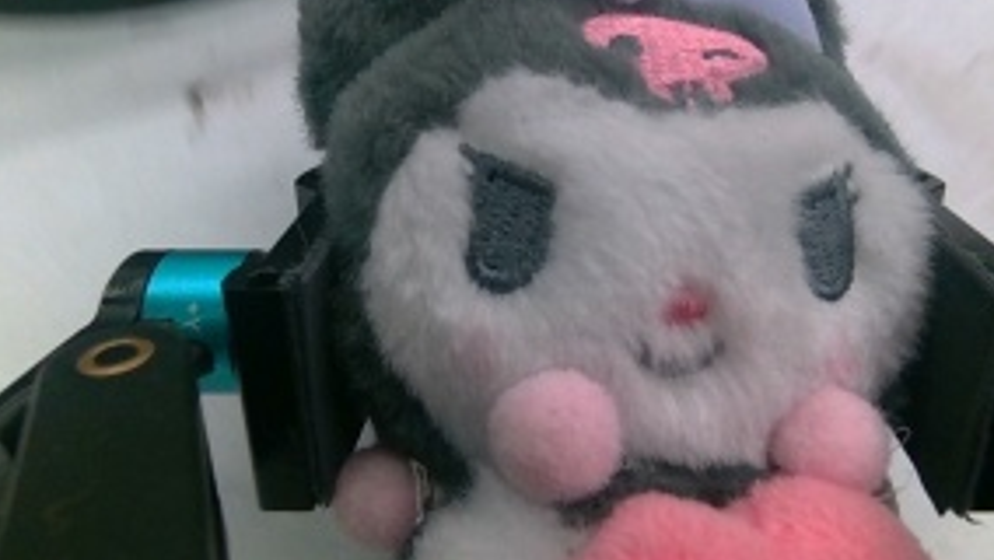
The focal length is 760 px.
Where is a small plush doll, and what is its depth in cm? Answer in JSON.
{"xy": [628, 204], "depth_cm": 7.0}
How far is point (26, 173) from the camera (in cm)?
13.4
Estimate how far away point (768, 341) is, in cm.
7.2
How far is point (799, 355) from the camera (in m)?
0.073
